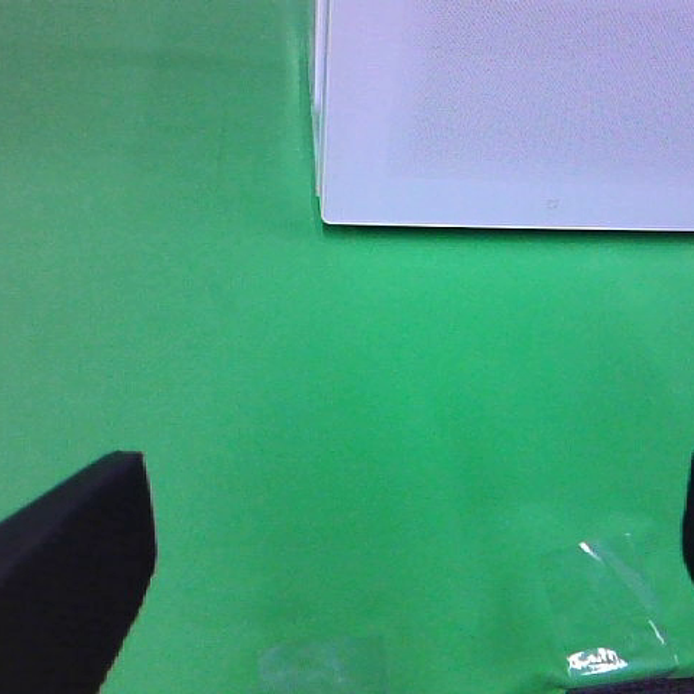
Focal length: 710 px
**How much further along its pointing direction must the tool tip go to reach the level of the microwave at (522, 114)? In centimeters, please.**
35

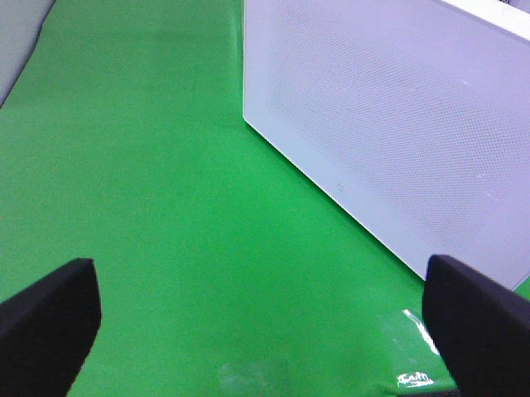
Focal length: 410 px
**How much further along its pointing direction must the tool tip go to reach the level of the green cloth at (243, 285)? In centimeters, please.**
21

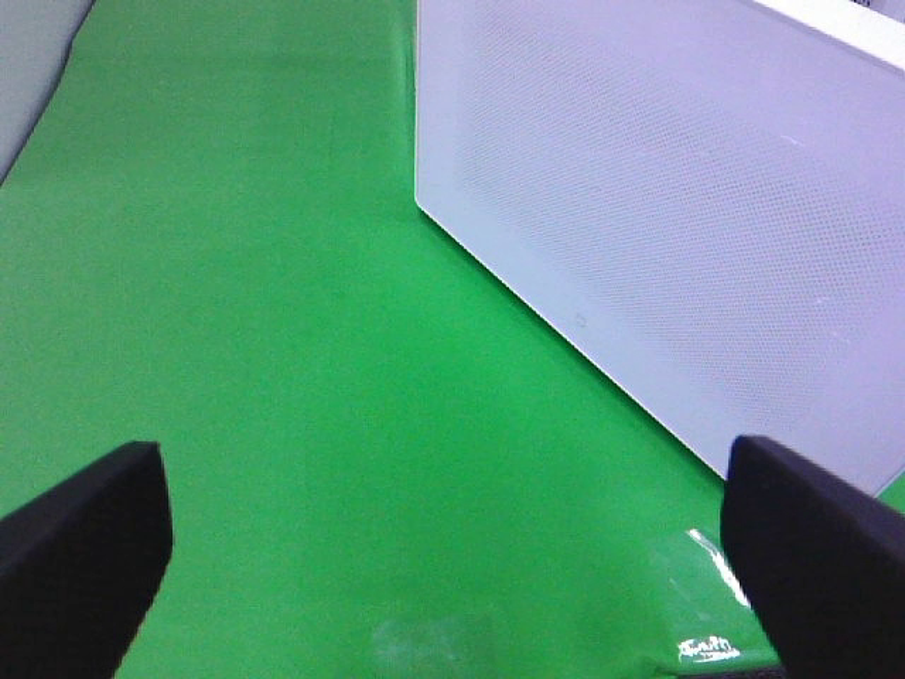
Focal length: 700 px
**How much further along its pointing direction must the tool tip go to reach the level of the green cloth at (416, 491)? In centimeters, please.**
21

